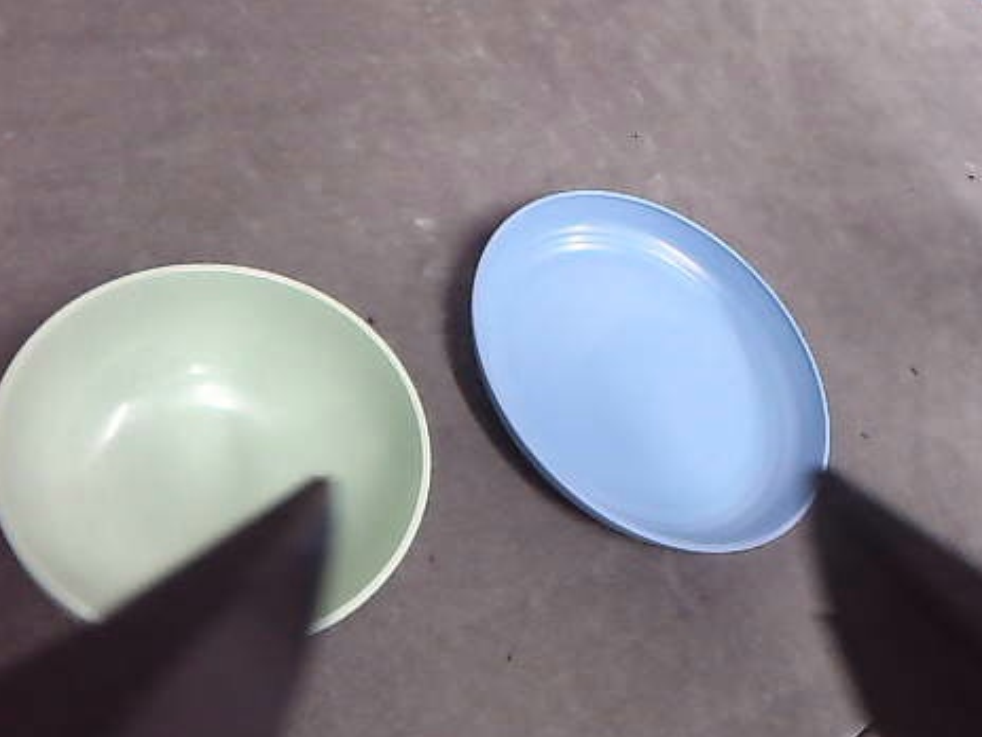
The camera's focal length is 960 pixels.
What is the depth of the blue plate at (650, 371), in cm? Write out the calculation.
Real span ~ 19.6 cm
Opposite edges: (502, 226), (795, 519)
Span in pixels = sqrt((795 - 502)**2 + (519 - 226)**2) = 414 px
Distance = focal length * real span / span in pixels = 960 * 19.6 / 414 = 45.4 cm
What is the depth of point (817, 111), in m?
0.735
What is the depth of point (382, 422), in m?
0.358
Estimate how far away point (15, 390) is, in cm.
29.4
